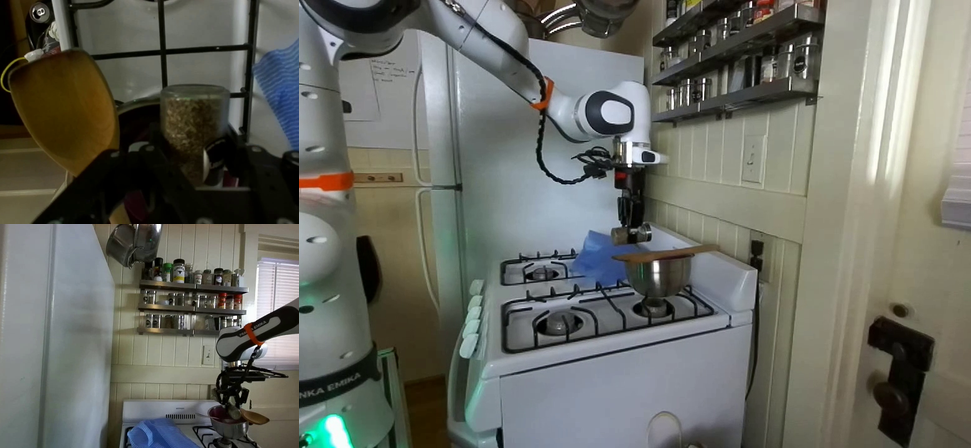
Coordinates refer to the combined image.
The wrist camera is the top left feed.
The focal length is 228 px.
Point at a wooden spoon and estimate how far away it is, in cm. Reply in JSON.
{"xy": [66, 109], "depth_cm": 17.8}
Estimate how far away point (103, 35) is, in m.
0.31
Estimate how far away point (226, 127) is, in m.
0.14
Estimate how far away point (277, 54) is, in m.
0.29
